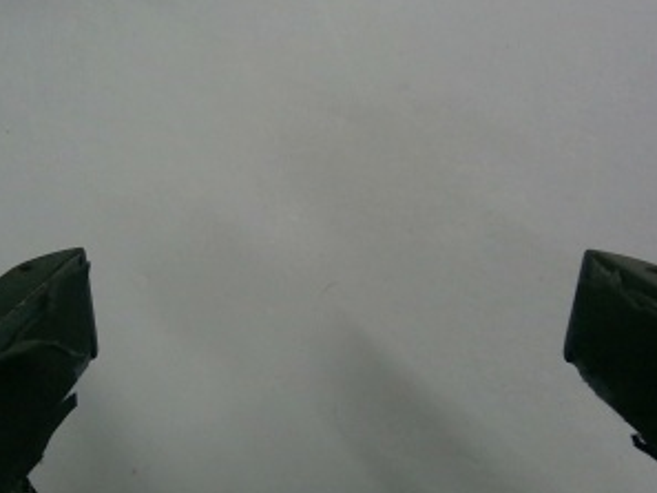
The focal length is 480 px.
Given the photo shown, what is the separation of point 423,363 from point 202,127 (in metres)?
0.124

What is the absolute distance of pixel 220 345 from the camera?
15.4 cm

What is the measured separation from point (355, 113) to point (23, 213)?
136 mm

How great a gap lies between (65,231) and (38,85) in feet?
0.266

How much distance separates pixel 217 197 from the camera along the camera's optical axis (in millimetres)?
178

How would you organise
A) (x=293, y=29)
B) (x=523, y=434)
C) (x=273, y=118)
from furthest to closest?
(x=293, y=29) > (x=273, y=118) > (x=523, y=434)

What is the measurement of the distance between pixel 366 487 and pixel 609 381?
0.259ft

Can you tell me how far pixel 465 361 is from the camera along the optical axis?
153 mm

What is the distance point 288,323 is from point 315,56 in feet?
0.395

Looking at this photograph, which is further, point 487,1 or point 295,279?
point 487,1

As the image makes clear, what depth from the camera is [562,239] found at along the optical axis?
171 mm

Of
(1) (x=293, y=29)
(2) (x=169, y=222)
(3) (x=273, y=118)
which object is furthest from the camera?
(1) (x=293, y=29)

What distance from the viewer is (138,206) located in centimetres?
17.7

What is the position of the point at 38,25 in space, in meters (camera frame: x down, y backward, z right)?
(-0.109, -0.221, -0.142)

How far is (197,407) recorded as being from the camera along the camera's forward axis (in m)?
0.146

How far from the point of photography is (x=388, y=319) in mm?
159

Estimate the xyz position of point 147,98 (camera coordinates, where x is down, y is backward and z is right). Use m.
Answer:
(-0.064, -0.199, -0.078)

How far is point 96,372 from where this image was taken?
15.0 cm

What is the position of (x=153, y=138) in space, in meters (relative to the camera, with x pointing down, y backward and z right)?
(-0.044, -0.191, -0.072)

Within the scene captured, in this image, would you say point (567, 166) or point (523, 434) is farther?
point (567, 166)

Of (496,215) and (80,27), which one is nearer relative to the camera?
(496,215)

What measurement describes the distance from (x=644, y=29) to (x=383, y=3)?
11.0 cm

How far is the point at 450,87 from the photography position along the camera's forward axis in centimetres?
20.1
